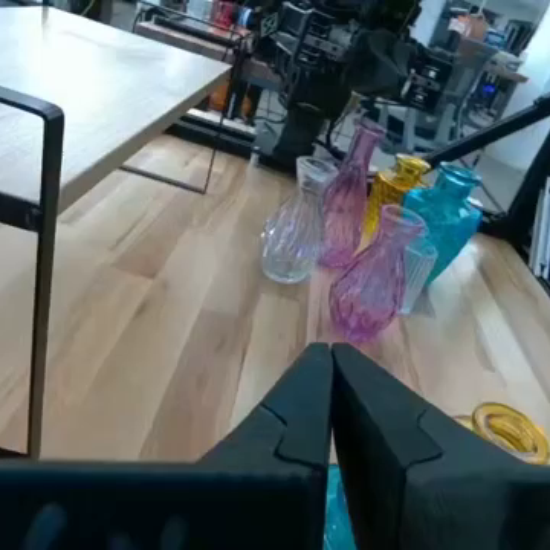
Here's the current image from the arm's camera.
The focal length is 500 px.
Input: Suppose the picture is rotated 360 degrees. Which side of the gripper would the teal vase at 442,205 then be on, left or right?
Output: right
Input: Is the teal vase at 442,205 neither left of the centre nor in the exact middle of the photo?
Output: yes
